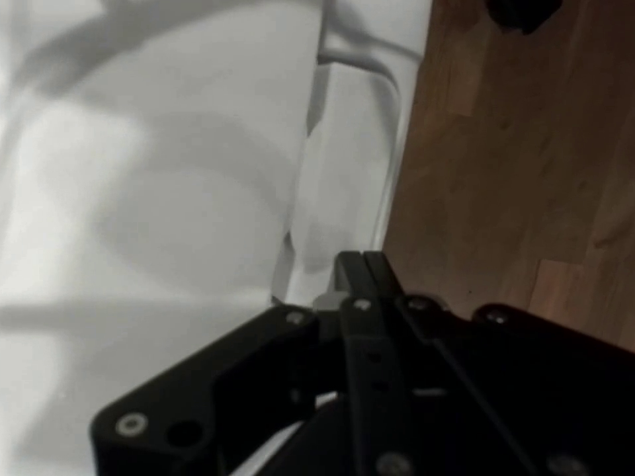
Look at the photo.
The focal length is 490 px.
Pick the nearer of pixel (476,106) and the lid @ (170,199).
lid @ (170,199)
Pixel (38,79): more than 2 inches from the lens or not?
Yes.
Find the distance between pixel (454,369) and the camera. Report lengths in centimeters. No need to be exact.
10
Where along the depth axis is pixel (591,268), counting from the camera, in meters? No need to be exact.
1.00
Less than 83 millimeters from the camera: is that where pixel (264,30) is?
No.
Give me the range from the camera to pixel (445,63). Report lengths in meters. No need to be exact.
0.82
